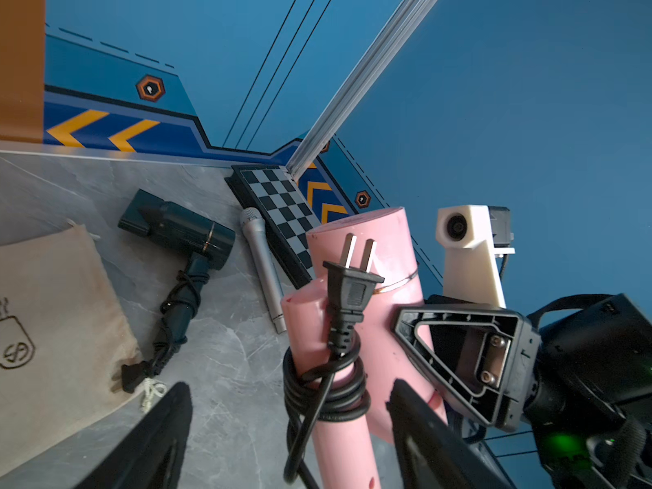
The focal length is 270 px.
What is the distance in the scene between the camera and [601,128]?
1.674 ft

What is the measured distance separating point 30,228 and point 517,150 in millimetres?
791

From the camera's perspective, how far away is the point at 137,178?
0.44m

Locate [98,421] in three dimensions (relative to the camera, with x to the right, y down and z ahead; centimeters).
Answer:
(-23.1, 16.9, 25.3)

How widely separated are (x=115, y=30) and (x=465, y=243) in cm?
48.7

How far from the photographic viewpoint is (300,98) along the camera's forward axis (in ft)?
2.14

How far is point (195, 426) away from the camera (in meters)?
0.31

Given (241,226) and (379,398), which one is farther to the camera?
(241,226)

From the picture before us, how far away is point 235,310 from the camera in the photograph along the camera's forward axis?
1.412 ft

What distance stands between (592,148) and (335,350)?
61.6cm

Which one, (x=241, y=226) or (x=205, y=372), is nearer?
(x=205, y=372)

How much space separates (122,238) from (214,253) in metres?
0.13

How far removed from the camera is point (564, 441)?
248mm

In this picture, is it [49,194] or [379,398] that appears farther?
[49,194]

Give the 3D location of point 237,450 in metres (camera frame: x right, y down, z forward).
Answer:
(-0.110, 0.237, 0.328)

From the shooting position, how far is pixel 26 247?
27.3 centimetres

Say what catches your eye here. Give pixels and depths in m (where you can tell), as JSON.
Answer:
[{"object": "blue wall band", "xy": [179, 127]}, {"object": "hair dryer", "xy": [191, 231], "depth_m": 0.383}, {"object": "beige cloth bag", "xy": [49, 271], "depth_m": 0.277}]

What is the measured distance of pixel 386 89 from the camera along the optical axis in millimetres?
686
